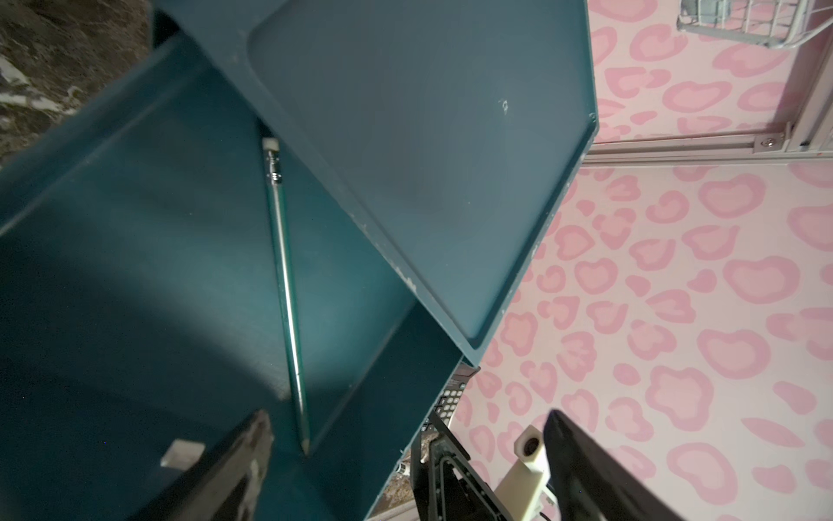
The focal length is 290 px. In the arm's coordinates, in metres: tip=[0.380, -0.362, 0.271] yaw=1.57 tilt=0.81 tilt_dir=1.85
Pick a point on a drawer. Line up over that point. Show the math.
Drawer: pixel (157, 270)
Where the gripper would land: (280, 323)
Gap right in the picture ≈ -0.046 m
Gap up in the picture ≈ 0.038 m
Picture right, in the arm's axes = (cos(yaw), sin(yaw)) = (cos(1.57), sin(1.57)) = (0.001, 1.000)
Picture up, in the arm's axes = (-sin(yaw), cos(yaw)) = (-1.000, 0.001)
Move = gap right · picture right + gap up · picture up = -0.046 · (0.001, 1.000) + 0.038 · (-1.000, 0.001) = (-0.038, -0.046) m
Goal = tip + move = (0.380, -0.362) + (-0.038, -0.046) = (0.342, -0.408) m
Distance to move = √((-0.038)² + (-0.046)²) = 0.060 m
Lined up before moving (within 0.02 m)? 0.060 ≥ 0.02, so no
